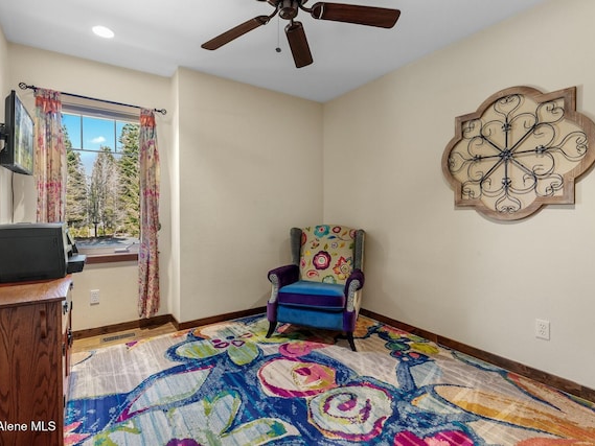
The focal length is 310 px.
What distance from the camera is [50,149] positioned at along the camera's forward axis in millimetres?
2610

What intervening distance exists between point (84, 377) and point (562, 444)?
2.97m

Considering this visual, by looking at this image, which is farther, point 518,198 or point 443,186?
point 443,186

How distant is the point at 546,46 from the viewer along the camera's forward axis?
2.24 meters

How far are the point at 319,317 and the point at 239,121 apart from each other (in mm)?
2281

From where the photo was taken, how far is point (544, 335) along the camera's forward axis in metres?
2.29

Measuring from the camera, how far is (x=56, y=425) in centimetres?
142

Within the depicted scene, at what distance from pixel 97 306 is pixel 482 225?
357 centimetres

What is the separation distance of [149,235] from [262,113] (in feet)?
6.24

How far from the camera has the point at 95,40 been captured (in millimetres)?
2564

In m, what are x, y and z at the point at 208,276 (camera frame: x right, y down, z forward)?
(-0.96, 0.58, 3.31)

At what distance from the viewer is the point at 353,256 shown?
337 centimetres

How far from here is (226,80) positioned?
3.40 meters

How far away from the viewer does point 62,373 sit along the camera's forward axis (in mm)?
1453

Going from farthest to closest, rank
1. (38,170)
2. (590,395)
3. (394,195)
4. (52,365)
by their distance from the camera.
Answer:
1. (394,195)
2. (38,170)
3. (590,395)
4. (52,365)

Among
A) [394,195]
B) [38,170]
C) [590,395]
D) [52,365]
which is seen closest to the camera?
[52,365]

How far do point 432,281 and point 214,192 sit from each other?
2.37 metres

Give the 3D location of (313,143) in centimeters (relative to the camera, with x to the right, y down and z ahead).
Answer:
(20, -105, 413)

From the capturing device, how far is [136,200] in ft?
10.5

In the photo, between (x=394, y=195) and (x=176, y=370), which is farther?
(x=394, y=195)

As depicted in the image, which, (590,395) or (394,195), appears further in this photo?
(394,195)

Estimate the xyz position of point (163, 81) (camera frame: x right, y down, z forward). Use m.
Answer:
(-1.45, -1.53, 3.30)

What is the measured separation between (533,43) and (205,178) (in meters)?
2.95
